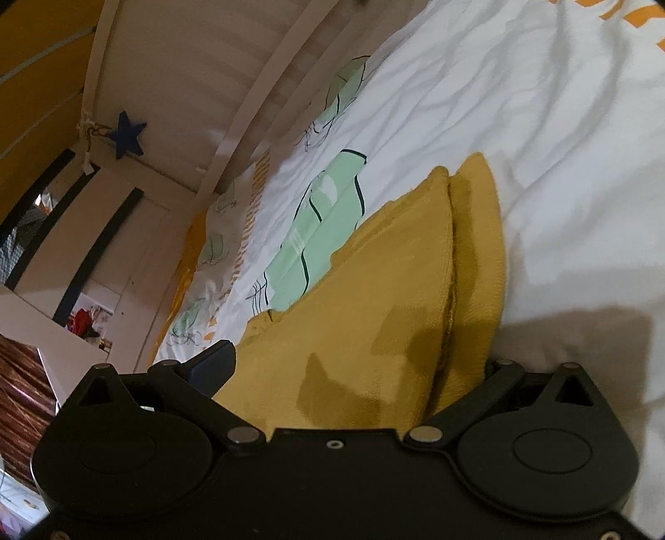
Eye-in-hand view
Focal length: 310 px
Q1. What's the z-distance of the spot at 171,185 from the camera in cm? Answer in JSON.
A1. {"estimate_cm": 131.7}

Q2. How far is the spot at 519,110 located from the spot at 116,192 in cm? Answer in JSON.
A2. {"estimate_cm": 150.1}

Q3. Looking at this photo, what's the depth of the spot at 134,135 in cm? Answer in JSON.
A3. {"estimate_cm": 110.5}

